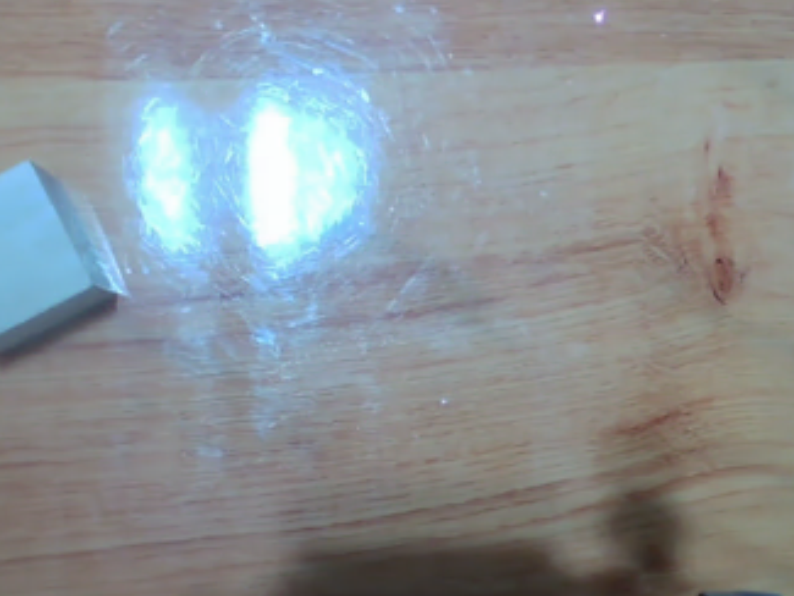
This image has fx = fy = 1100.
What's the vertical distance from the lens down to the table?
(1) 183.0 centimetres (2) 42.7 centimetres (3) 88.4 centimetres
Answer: 2
